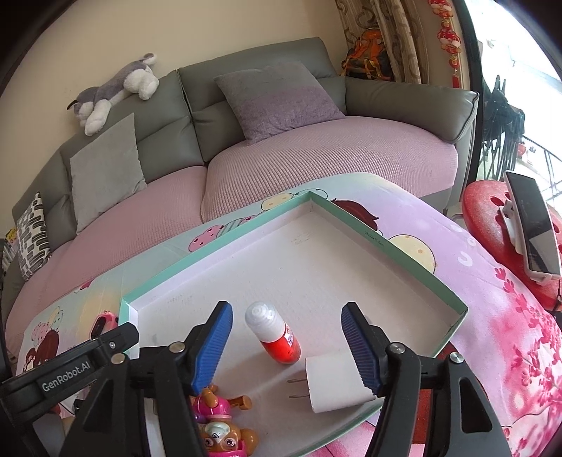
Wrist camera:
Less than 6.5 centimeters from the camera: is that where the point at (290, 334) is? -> no
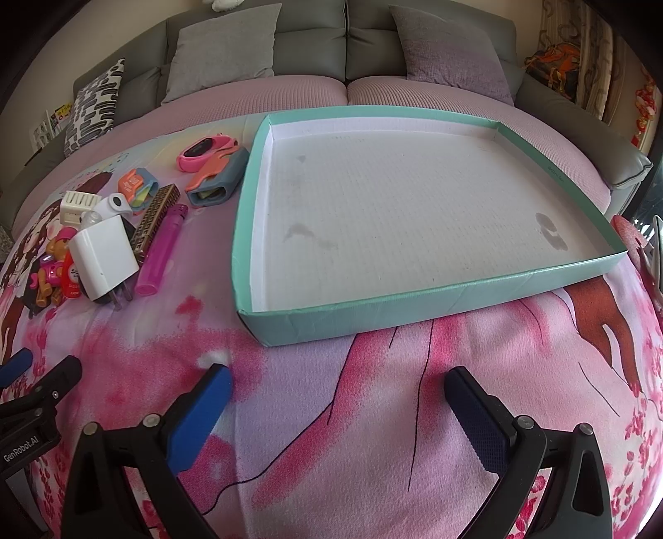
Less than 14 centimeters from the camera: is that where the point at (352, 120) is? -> no
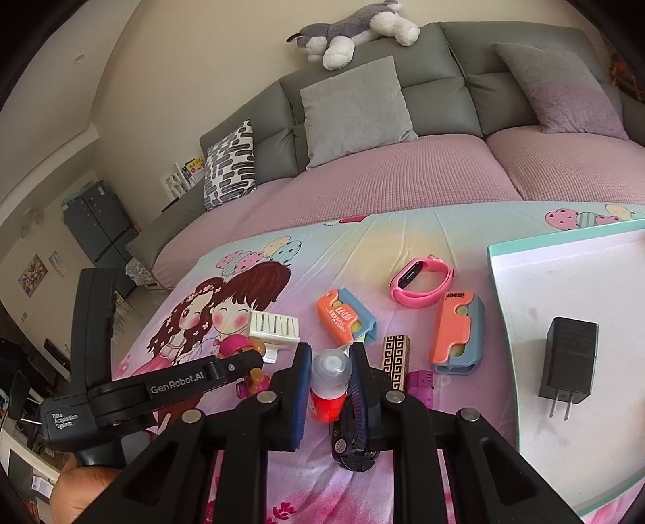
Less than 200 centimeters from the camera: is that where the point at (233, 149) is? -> yes
